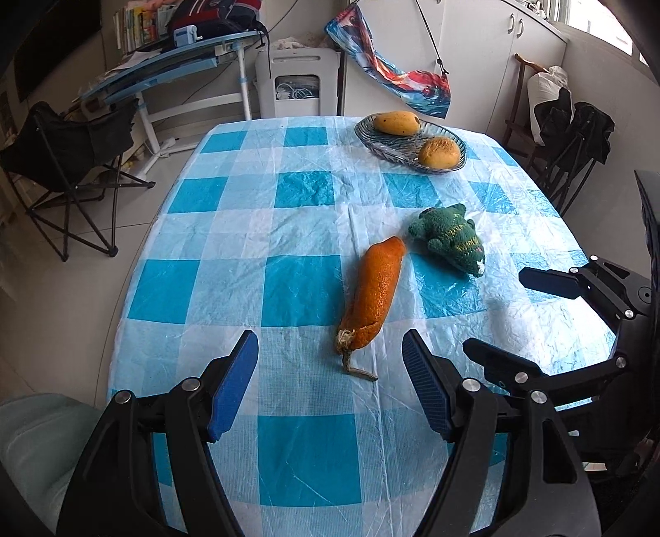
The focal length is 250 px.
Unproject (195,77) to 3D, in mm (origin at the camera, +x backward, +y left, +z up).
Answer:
(-913, 695, 1000)

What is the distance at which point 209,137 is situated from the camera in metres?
0.30

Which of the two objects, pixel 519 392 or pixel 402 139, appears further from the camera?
pixel 402 139

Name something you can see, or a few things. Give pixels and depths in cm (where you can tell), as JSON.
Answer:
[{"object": "green plush toy", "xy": [449, 239], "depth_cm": 17.7}, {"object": "glass dish", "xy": [395, 145]}, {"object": "orange peel", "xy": [373, 289], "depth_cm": 15.0}]

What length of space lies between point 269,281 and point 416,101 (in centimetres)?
112.5

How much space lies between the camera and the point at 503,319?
0.524 ft

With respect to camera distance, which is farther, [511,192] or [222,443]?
[511,192]

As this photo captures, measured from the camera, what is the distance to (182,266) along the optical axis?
17.8 cm

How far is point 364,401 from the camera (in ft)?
0.43

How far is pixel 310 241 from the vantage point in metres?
0.20

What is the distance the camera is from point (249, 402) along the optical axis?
0.13 m

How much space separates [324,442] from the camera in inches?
4.53

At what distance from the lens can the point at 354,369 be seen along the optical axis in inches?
5.44

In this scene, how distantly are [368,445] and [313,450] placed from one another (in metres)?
0.03

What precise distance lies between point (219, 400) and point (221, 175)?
242 mm

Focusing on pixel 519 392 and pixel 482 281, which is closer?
pixel 519 392

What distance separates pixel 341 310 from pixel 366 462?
98 mm

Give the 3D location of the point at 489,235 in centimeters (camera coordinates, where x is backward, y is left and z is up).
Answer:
(-21.0, -15.7, 3.2)
